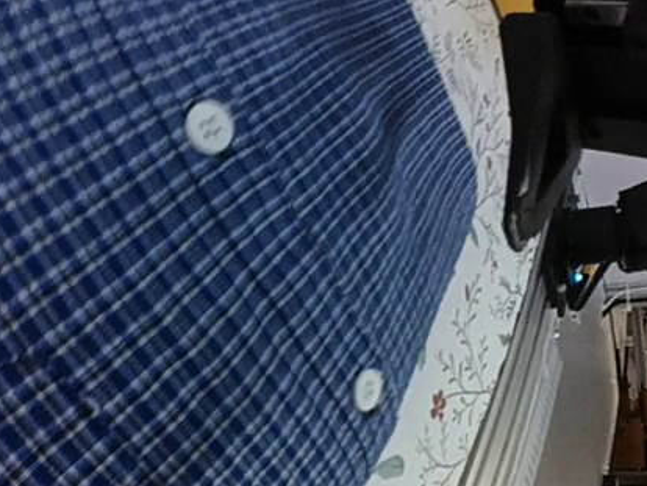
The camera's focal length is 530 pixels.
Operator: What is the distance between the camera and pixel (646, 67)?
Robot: The range from the camera to pixel (646, 67) is 16.2cm.
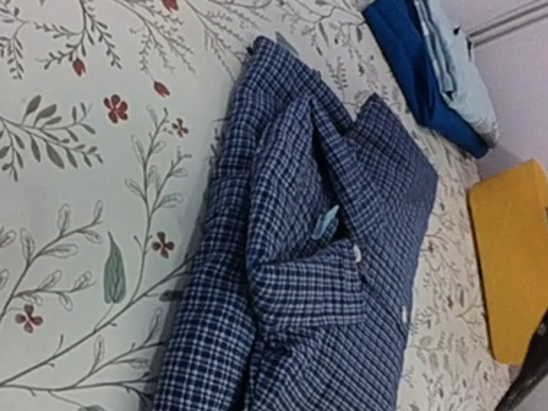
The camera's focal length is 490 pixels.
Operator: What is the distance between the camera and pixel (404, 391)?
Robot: The range from the camera to pixel (404, 391) is 42.8cm.
